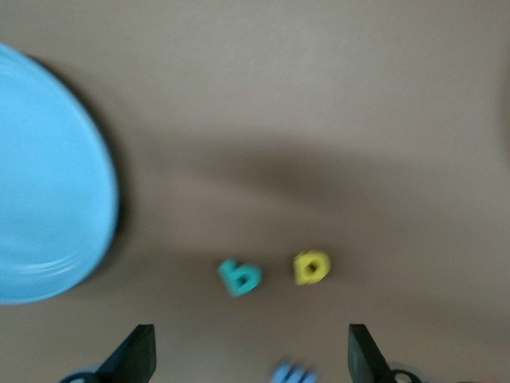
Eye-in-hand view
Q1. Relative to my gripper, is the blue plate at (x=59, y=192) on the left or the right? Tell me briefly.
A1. left

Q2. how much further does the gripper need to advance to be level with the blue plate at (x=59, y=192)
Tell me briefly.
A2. Looks like 10 centimetres.

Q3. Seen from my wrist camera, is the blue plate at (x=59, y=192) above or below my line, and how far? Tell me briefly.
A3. Should be 7 centimetres up.

